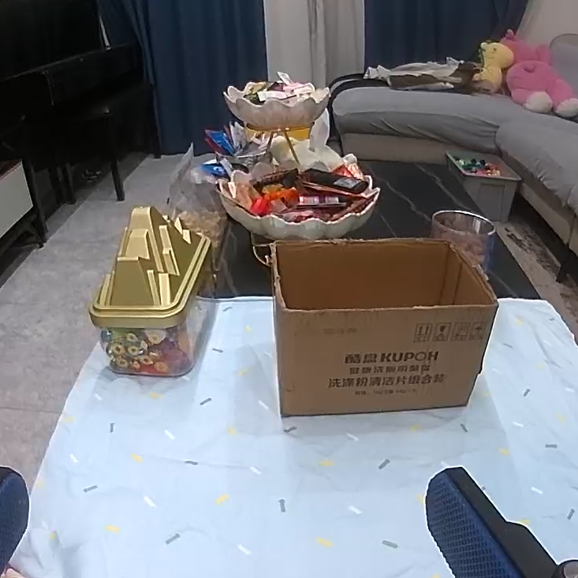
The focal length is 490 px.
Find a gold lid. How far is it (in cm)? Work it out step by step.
Location: (151, 283)
Edge pixels: (115, 262), (190, 296)
Apparent size = sqrt((190 - 115)^2 + (296 - 262)^2) = 82 px
Real size ≈ 10.2 cm
Distance = focal length * real size / apparent size = 490 * 10.2 / 82 = 61.0 cm
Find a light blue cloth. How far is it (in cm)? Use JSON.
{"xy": [252, 546], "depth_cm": 42.5}
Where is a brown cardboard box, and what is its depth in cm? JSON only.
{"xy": [379, 322], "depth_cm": 46.0}
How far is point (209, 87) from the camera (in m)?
2.541
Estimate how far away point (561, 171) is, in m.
1.288
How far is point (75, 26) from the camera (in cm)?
225.5
